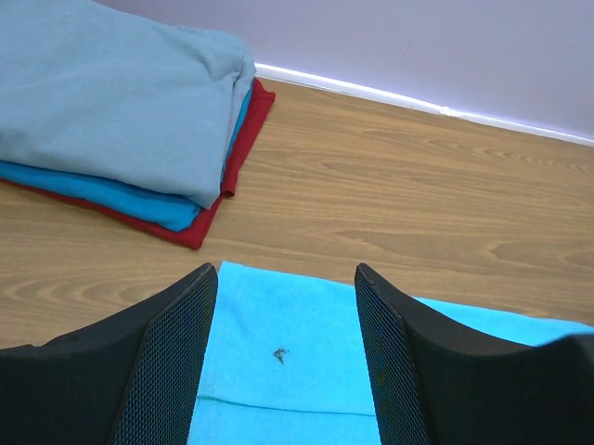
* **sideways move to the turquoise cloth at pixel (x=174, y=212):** 10.0 cm to the left
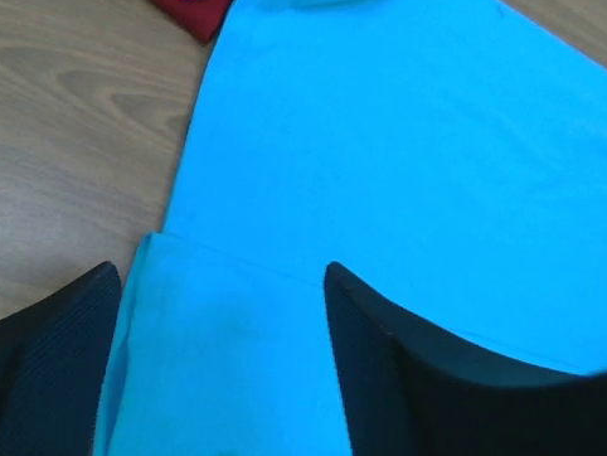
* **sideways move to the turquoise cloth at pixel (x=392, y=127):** 9.2 cm to the right
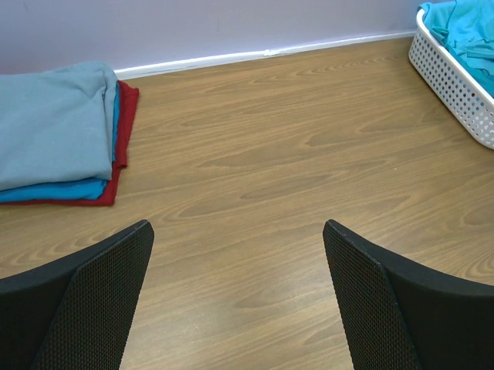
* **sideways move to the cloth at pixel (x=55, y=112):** 28.2 cm to the left
